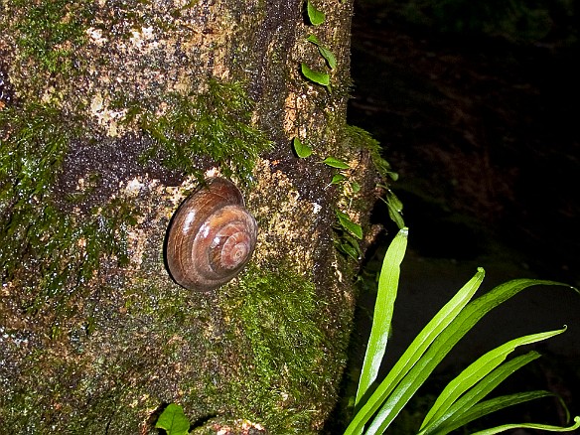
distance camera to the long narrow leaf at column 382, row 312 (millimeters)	544
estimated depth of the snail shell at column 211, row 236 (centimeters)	51.6
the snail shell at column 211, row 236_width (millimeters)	41
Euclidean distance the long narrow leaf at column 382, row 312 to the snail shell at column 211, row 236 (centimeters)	9.7
